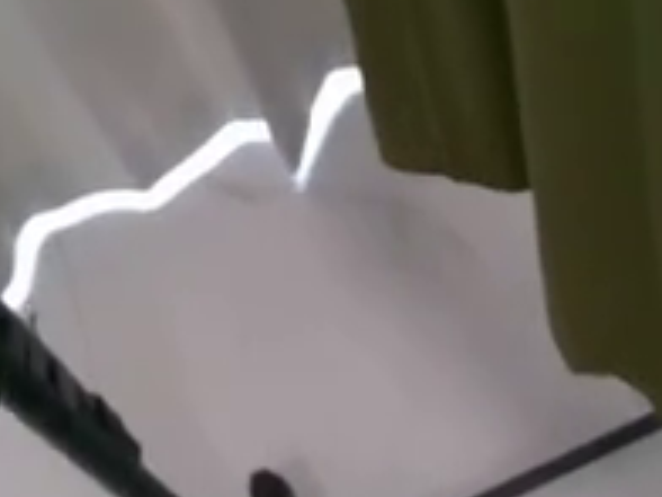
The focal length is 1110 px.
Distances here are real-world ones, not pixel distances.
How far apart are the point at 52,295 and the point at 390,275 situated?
1.359 feet

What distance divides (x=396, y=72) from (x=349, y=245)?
2.165ft

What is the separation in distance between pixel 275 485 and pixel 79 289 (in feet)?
1.260

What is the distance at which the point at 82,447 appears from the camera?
0.575m

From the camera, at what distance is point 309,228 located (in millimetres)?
1286

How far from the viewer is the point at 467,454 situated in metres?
1.088

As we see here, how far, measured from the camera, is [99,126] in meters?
1.295

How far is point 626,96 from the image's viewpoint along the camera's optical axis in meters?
0.460

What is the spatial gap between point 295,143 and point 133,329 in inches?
11.52

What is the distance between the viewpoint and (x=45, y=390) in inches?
21.32

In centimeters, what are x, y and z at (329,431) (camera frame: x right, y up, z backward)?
(-0.3, -19.3, -114.0)

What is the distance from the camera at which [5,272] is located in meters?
1.337

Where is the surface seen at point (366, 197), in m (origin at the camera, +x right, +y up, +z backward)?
(0.040, 0.055, -1.287)

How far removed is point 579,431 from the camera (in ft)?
3.512

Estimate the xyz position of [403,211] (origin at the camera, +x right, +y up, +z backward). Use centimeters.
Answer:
(8.1, 3.9, -126.6)

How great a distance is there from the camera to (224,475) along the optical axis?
3.752ft

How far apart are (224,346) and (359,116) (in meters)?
0.333
